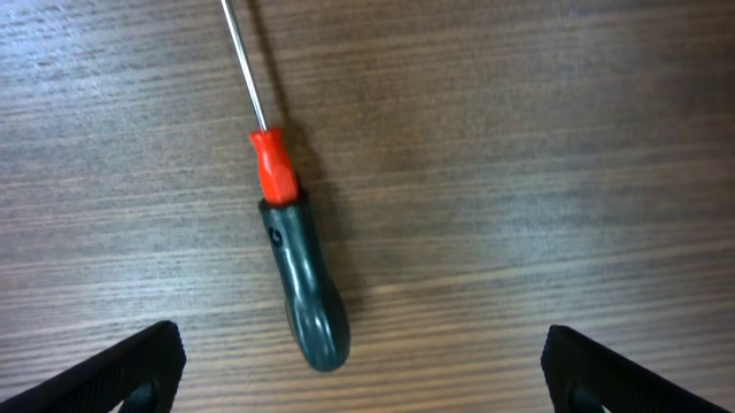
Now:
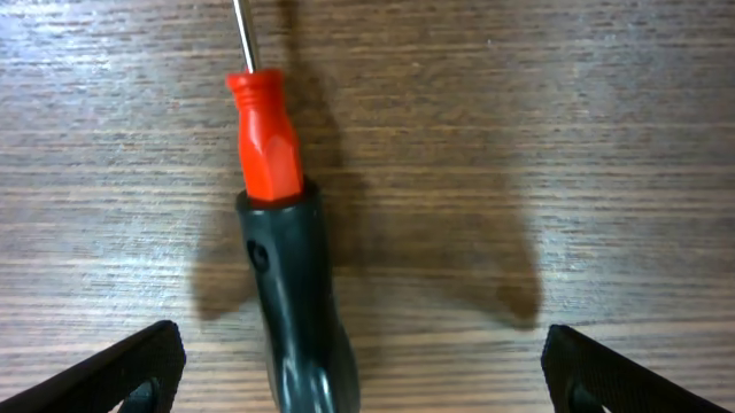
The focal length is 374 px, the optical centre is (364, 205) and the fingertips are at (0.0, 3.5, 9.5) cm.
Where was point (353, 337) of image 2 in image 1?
[342, 291]
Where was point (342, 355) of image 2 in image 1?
[333, 301]
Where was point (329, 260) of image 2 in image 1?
[317, 239]
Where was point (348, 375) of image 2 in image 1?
[339, 313]
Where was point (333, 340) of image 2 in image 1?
[326, 290]
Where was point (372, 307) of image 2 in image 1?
[351, 269]
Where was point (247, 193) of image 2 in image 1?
[265, 200]
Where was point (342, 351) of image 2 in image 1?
[333, 299]
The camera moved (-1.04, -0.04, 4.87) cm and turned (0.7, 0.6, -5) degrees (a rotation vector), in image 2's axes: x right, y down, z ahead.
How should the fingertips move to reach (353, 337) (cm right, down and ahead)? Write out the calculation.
Match in image 1: (342, 291)
Lens distortion: small
With the camera's turn undone = (342, 291) rotated by (-0.7, -0.6, 5) degrees = (330, 293)
Shift in y = 293 − 337 = -44 px
Pixels from centre = 293 − 205 = 88 px
Depth = (focal length × move down − pixels from centre × move ahead) ÷ shift = (374 × (-0.04) − 88 × 4.87) ÷ (-44) = (-14.96 − 428.56) ÷ (-44) = -443.52 ÷ (-44) = 10.1 cm
Right of the camera = (x − centre x) × depth ÷ focal length = (353 − 364) × 10.1 ÷ 374 = -0.3 cm
Down from the camera = (y − centre y) × depth ÷ focal length = (337 − 205) × 10.1 ÷ 374 = 3.6 cm
Offset = (right, down, depth) − fingertips = (-0.3, 3.6, 10.1) − (0.0, 3.5, 9.5) = (-0.3, 0.1, 0.6) cm
Would closing now pinch that exact spot? maybe
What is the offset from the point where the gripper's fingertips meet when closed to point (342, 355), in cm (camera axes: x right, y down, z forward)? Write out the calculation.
Match in image 1: (333, 301)
Lens distortion: small
With the camera's turn undone = (333, 301) rotated by (-0.7, -0.6, 5) degrees = (320, 303)
Shift in y = 303 − 355 = -52 px
Pixels from centre = 303 − 205 = 98 px
Depth = (focal length × move down − pixels from centre × move ahead) ÷ shift = (374 × (-0.04) − 98 × 4.87) ÷ (-52) = (-14.96 − 477.26) ÷ (-52) = -492.22 ÷ (-52) = 9.5 cm
Right of the camera = (x − centre x) × depth ÷ focal length = (342 − 364) × 9.5 ÷ 374 = -0.6 cm
Down from the camera = (y − centre y) × depth ÷ focal length = (355 − 205) × 9.5 ÷ 374 = 3.8 cm
Offset = (right, down, depth) − fingertips = (-0.6, 3.8, 9.5) − (0.0, 3.5, 9.5) = (-0.6, 0.3, 0.0) cm
Would closing now pinch that exact spot? yes
